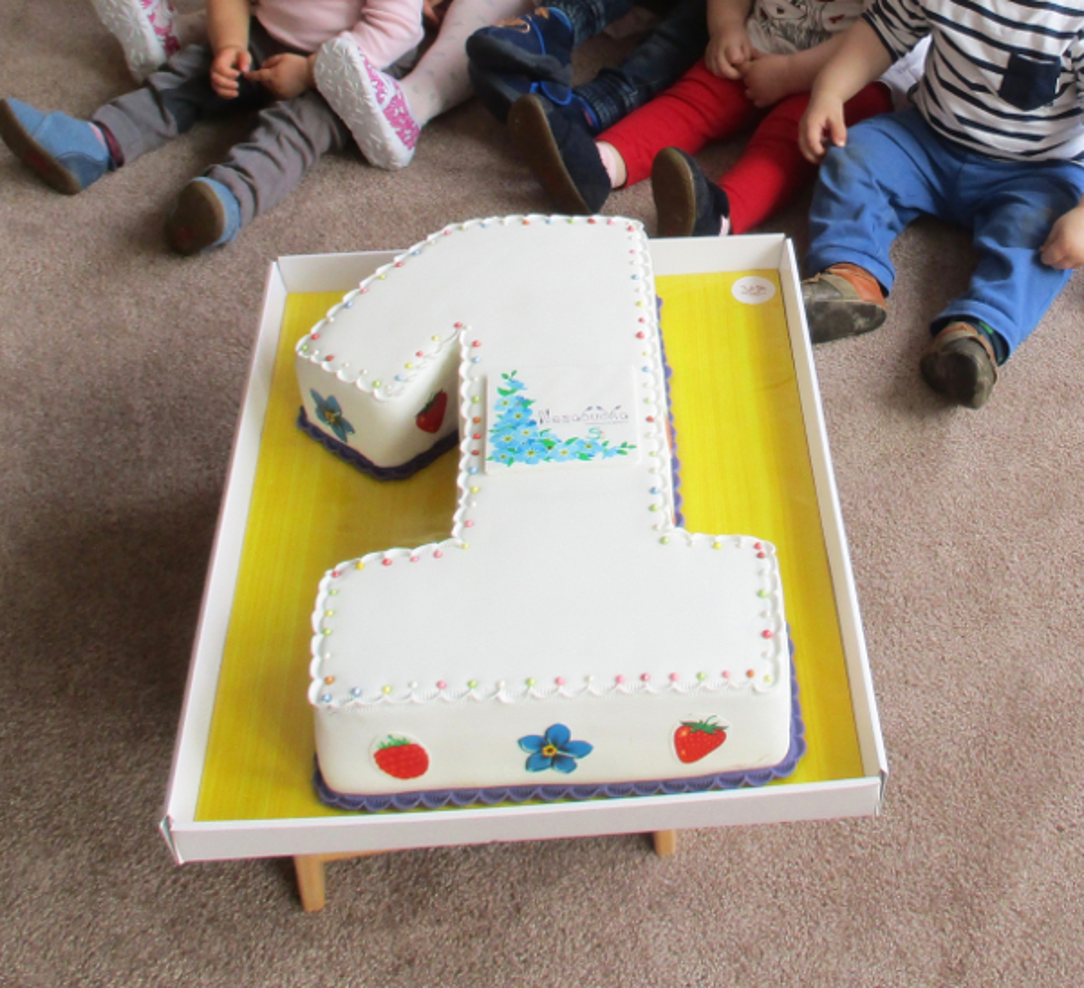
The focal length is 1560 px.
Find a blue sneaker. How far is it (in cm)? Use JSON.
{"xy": [517, 87], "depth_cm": 150.7}
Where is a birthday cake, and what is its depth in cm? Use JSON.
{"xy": [530, 542], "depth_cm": 98.3}
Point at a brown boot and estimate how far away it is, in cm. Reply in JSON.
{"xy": [842, 302], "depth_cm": 134.2}
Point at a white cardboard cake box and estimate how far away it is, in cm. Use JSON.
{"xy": [541, 815], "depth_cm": 94.3}
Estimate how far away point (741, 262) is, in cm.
122.2
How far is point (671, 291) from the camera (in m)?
1.220
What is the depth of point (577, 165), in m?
1.442
